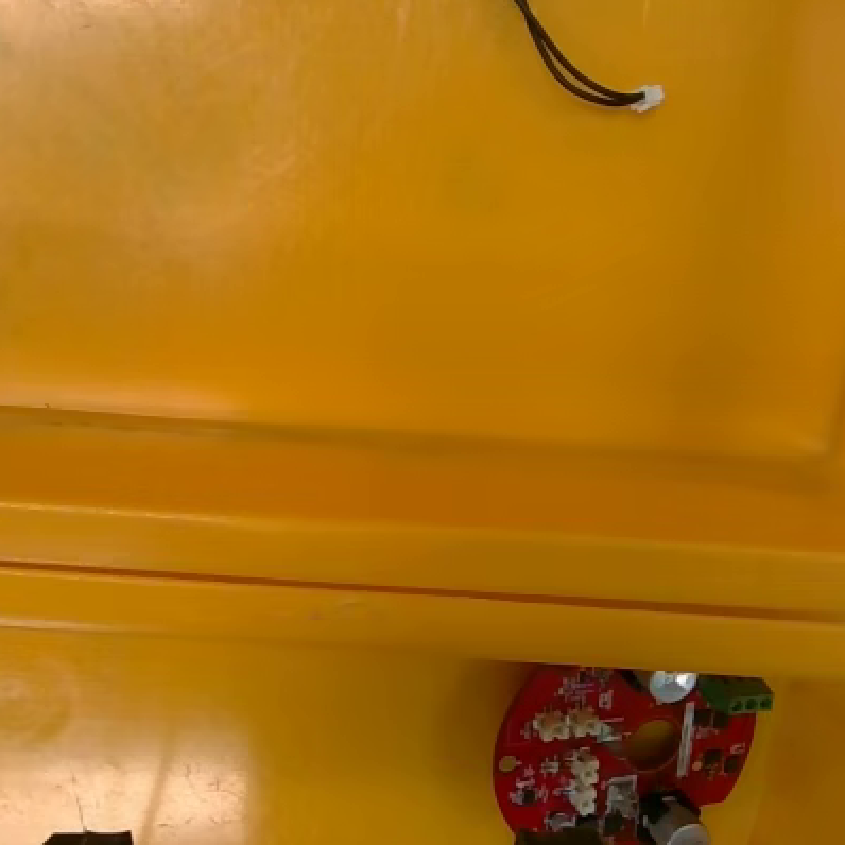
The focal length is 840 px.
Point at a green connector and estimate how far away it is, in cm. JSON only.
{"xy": [720, 693], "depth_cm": 26.1}
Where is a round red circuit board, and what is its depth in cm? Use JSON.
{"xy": [561, 746], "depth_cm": 26.2}
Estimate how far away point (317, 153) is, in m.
0.225
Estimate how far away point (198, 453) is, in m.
0.225
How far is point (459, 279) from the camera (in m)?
0.234
